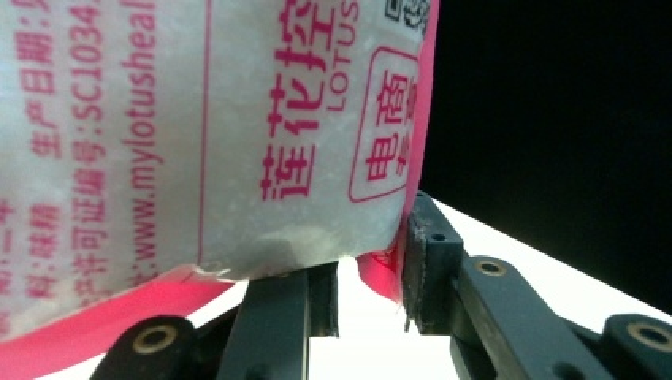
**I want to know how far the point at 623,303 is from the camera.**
23.2 cm

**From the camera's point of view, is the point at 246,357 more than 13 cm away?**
no

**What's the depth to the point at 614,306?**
22.8 cm

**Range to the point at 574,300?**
23.1 cm

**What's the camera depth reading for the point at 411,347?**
17.9 cm

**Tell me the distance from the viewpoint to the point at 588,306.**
22.7 cm

